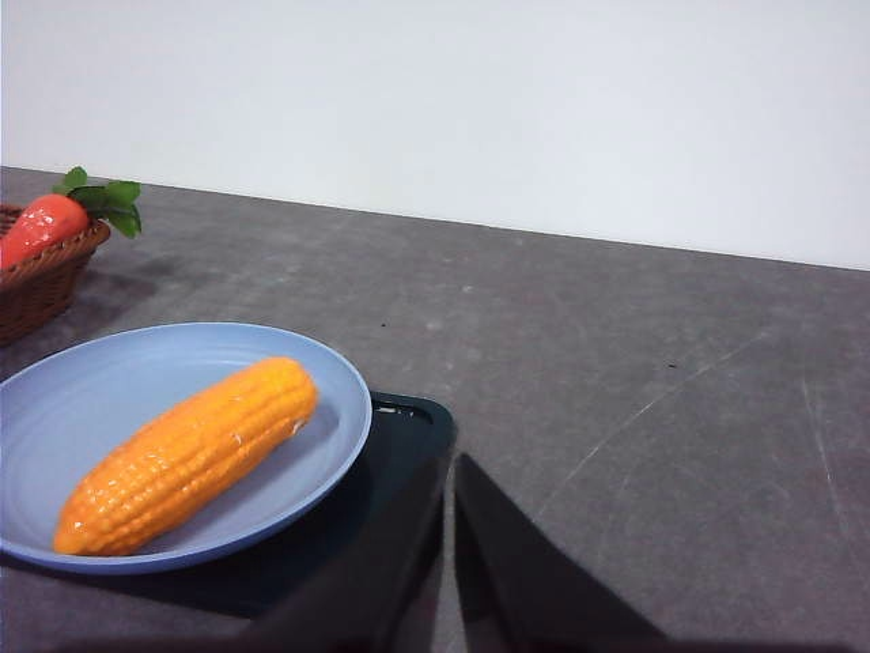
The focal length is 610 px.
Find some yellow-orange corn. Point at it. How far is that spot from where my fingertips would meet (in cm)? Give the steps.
Where the fingertips would meet: pixel (450, 471), depth ≈ 12.3 cm
Yellow-orange corn: pixel (188, 455), depth ≈ 27.2 cm
Forward = object depth - fingertip depth = 27.2 - 12.3 = 14.9 cm
Right of the fingertips ≈ -11.5 cm
Down from the fingertips ≈ 2.8 cm
Straight-line distance = √(forward² + right² + down²) = √(14.9² + (-11.5)² + 2.8²) = 19.0 cm
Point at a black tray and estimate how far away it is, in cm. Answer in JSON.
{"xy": [242, 584], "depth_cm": 26.4}
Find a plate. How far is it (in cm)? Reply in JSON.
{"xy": [71, 407], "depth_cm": 35.2}
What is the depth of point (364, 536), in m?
0.086
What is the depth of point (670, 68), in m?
0.654
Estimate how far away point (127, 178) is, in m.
0.826
